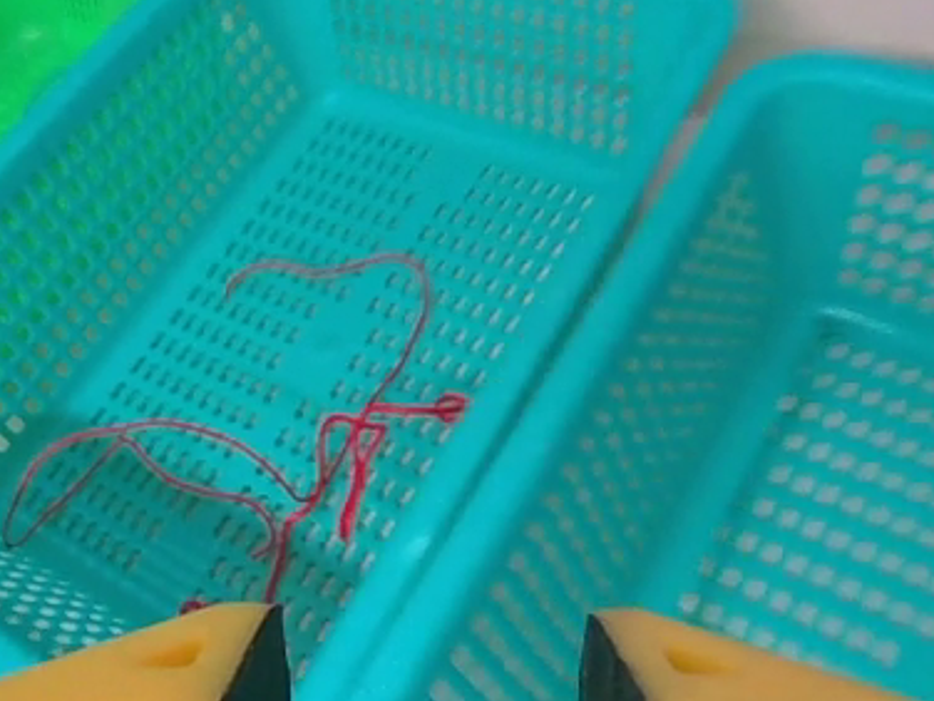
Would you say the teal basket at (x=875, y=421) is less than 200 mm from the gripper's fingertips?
No.
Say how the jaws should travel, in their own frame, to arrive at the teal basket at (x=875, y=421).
169 mm to the right, then 133 mm down, then 242 mm forward.
